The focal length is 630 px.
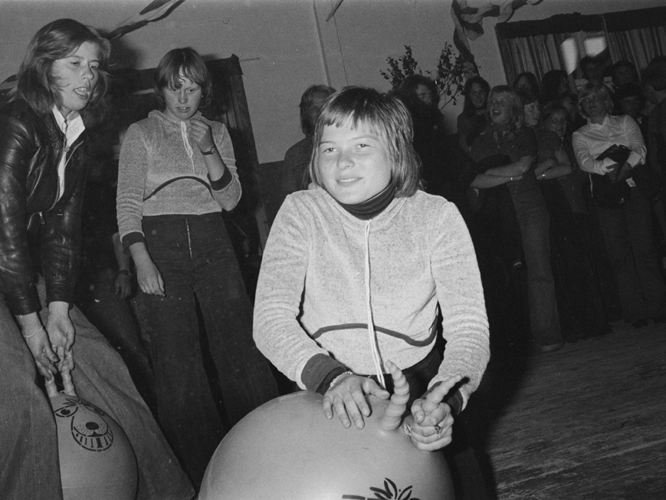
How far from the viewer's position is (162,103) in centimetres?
281

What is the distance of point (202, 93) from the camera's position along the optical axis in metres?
2.74

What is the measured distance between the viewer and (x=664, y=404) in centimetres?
265

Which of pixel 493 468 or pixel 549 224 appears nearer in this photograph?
pixel 493 468

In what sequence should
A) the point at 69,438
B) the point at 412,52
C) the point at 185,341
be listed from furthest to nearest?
the point at 412,52, the point at 185,341, the point at 69,438

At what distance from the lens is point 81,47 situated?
7.34 feet

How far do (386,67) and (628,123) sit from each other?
6.87 feet

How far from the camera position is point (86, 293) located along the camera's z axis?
10.7ft

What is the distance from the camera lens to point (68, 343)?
7.03 feet

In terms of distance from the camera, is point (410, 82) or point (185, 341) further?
point (410, 82)

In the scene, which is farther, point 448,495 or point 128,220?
point 128,220

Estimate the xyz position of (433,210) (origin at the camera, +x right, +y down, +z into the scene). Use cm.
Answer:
(25, -10, 155)

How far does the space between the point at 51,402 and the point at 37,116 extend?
944 millimetres

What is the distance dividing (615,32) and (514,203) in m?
4.10

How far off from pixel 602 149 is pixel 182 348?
3.67 m

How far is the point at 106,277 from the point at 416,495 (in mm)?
2644

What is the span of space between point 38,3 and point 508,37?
15.3 feet

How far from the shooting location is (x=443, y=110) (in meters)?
6.14

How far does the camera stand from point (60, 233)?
2.25 m

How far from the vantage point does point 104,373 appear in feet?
7.33

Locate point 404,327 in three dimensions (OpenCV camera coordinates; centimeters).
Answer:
(17, 19, 151)

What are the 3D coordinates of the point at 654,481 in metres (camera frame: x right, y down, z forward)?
(0.95, 0.69, 1.88)

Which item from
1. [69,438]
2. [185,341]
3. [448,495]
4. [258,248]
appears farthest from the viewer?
[258,248]
